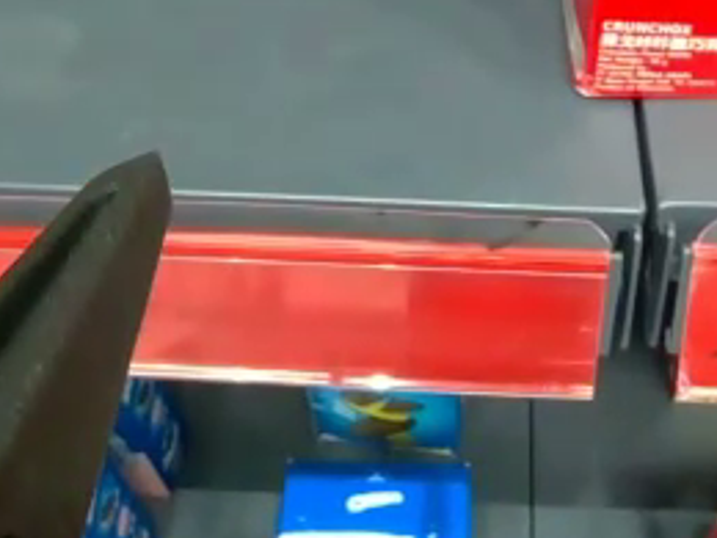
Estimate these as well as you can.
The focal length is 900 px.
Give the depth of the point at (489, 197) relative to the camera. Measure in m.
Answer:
0.203
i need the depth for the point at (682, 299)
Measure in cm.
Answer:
19.3
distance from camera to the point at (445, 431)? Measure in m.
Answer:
0.566
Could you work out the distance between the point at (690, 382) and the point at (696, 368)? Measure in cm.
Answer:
0.4
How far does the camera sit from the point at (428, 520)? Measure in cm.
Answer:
43.9
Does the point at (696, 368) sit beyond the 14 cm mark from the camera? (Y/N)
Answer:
Y
